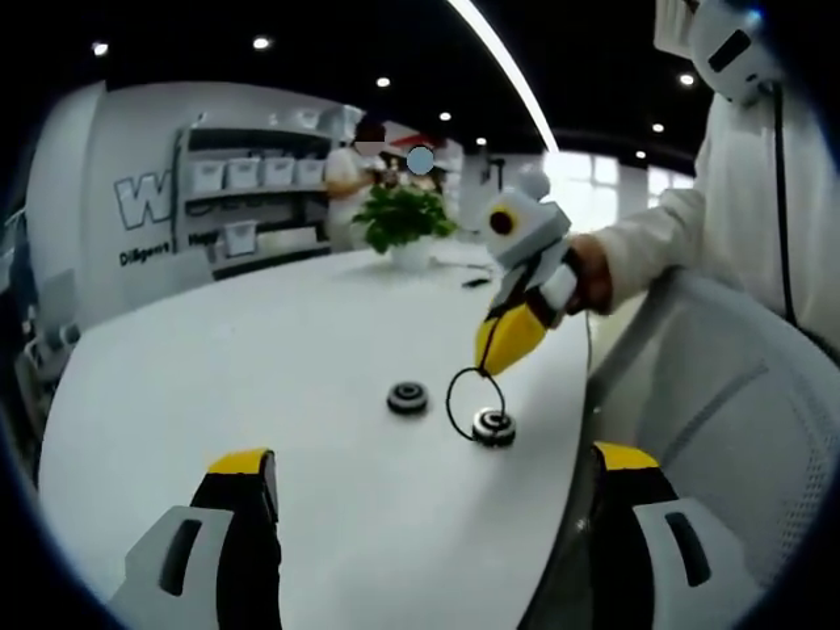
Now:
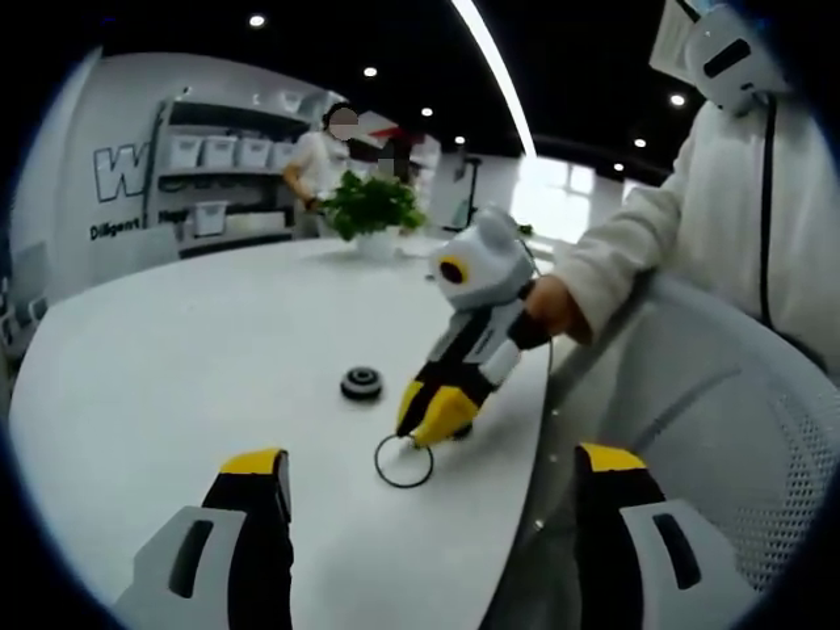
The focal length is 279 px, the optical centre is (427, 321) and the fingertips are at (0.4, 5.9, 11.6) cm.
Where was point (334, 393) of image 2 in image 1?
[379, 408]
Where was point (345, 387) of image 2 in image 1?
[392, 403]
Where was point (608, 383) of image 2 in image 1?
[644, 386]
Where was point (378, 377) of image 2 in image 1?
[423, 391]
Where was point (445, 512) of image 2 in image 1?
[489, 519]
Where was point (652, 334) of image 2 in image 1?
[684, 334]
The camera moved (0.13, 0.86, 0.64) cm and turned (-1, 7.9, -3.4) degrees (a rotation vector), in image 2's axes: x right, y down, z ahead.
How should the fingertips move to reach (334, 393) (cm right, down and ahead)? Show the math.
Same point in image 1: (379, 408)
Lens distortion: small
With the camera's turn undone = (379, 408) rotated by (1, -7.9, 3.4) degrees = (333, 401)
Parallax in y = 401 - 393 = 8 px, too small to triangulate
Depth: about 27.0 cm
Right of the camera: about -9.7 cm
Down from the camera: about 7.4 cm
Offset = (right, down, depth) - fingertips = (-9.7, 7.4, 27.0) - (0.4, 5.9, 11.6) = (-10.1, 1.5, 15.4) cm
Is that point where the fingertips would close? no
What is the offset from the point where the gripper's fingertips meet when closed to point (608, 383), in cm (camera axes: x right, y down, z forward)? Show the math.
Same point in image 1: (644, 386)
Lens distortion: too large to triangulate
Depth: about 25.9 cm
Right of the camera: about 20.2 cm
Down from the camera: about 7.0 cm
Offset = (right, down, depth) - fingertips = (20.2, 7.0, 25.9) - (0.4, 5.9, 11.6) = (19.8, 1.1, 14.3) cm
Is that point where the fingertips would close? no
